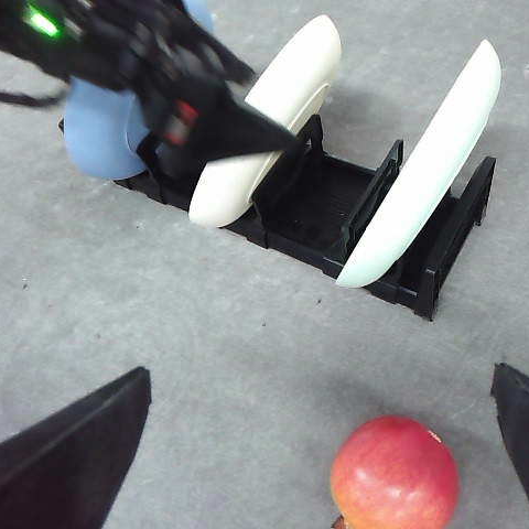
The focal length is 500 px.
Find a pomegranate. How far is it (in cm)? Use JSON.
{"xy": [393, 475], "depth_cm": 29.5}
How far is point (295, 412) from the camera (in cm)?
39.5
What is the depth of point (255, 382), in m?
0.41
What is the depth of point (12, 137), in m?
0.62
